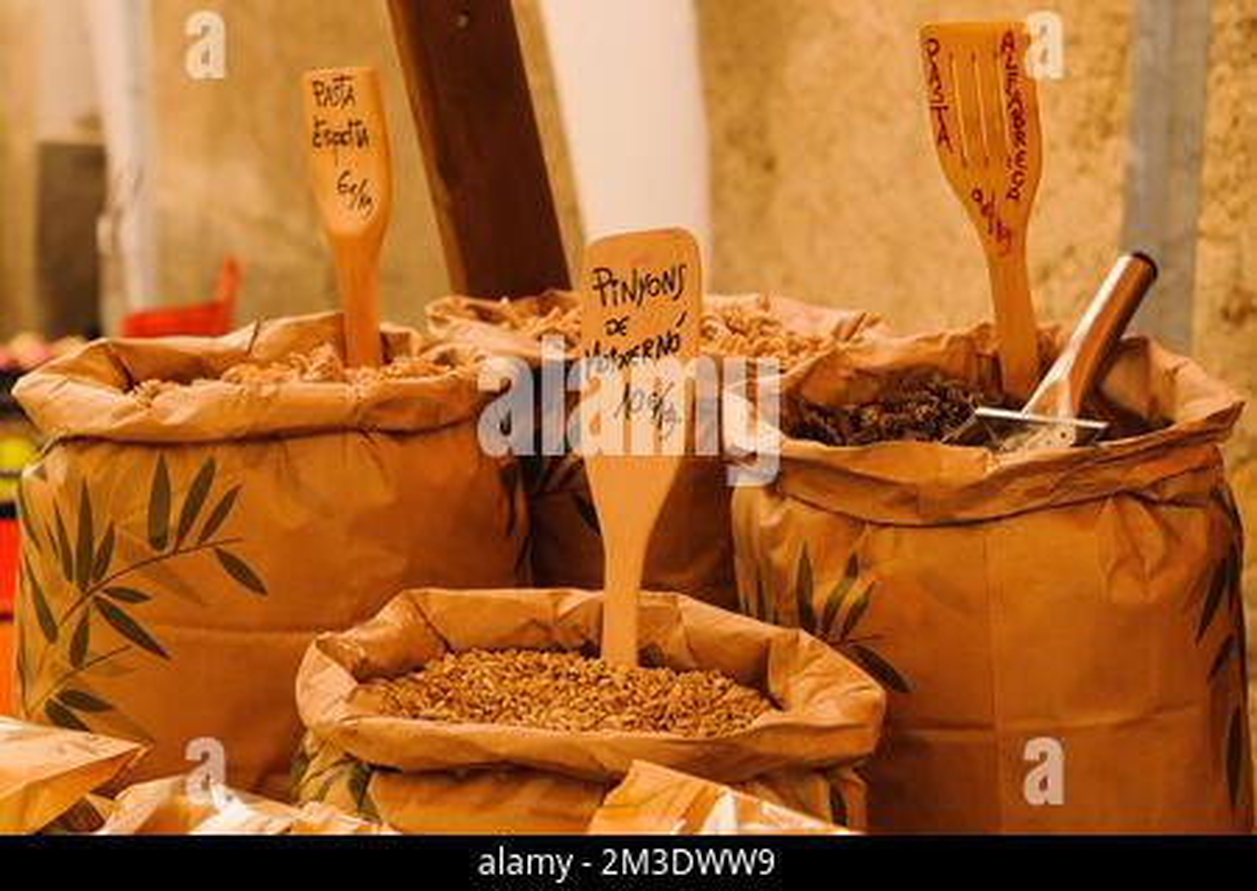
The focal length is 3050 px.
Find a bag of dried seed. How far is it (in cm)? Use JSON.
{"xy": [568, 713], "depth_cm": 171.8}
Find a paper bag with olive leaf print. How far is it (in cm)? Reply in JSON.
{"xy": [236, 534], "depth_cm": 194.6}
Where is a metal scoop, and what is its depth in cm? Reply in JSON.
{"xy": [1068, 372], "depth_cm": 196.6}
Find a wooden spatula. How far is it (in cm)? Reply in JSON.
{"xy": [643, 414], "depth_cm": 178.3}
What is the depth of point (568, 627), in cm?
186.0
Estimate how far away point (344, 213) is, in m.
2.13
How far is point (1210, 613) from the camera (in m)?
1.86
